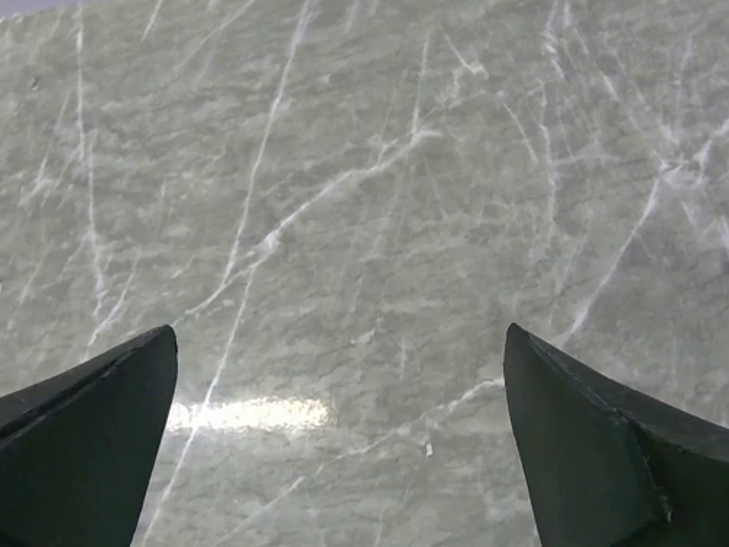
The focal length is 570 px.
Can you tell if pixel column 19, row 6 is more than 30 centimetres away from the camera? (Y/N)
Y
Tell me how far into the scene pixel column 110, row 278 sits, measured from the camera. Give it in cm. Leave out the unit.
44
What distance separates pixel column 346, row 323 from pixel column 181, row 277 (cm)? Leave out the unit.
13
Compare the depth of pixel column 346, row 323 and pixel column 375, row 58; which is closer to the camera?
pixel column 346, row 323
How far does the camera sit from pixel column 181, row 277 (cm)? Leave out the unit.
43
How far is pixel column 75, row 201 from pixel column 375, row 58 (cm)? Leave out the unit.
27
